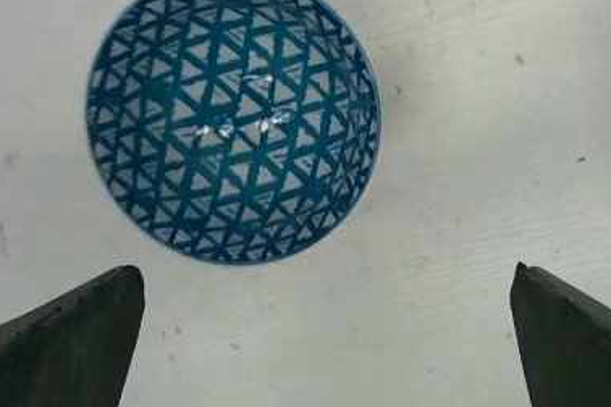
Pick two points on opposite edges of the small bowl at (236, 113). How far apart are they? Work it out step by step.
Physical size ≈ 11.8 cm
Edges: (86, 116), (379, 116)
Size in pixels = 379 - 86 = 293 px
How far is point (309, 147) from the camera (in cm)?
29.2
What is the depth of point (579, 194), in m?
0.31
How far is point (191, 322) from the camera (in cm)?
32.7
